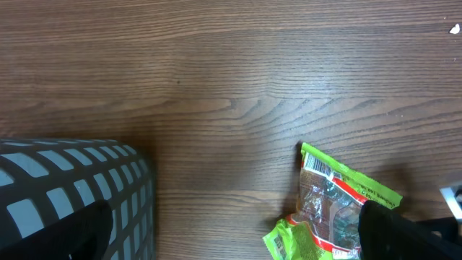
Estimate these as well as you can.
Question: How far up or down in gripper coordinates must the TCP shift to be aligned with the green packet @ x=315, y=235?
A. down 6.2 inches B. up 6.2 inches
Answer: A. down 6.2 inches

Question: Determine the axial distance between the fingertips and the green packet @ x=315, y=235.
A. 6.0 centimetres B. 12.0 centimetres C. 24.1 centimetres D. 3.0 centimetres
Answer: B. 12.0 centimetres

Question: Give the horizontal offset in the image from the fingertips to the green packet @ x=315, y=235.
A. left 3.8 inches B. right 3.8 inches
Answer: B. right 3.8 inches

